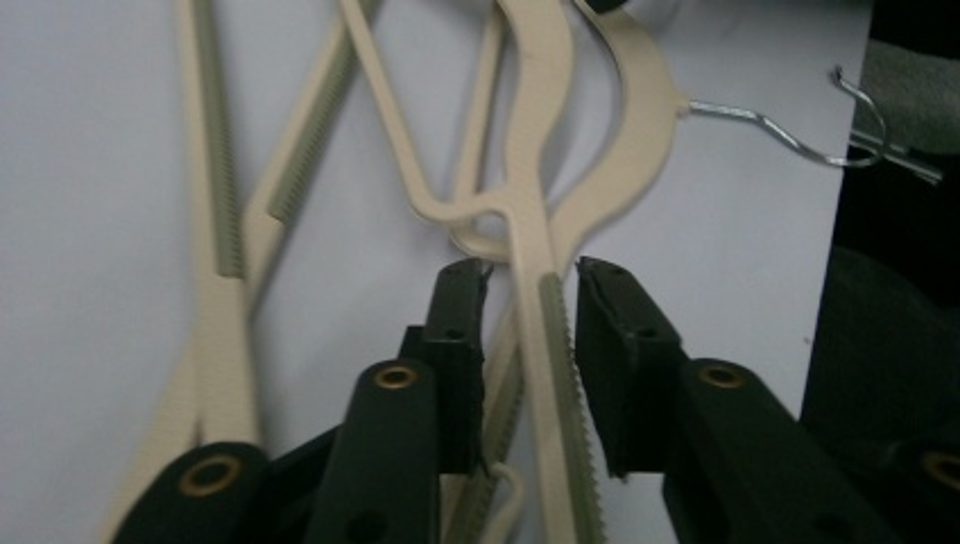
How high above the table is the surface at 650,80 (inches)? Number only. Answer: 0.0
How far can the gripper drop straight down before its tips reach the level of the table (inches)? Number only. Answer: 0.7
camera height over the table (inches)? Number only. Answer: 4.7
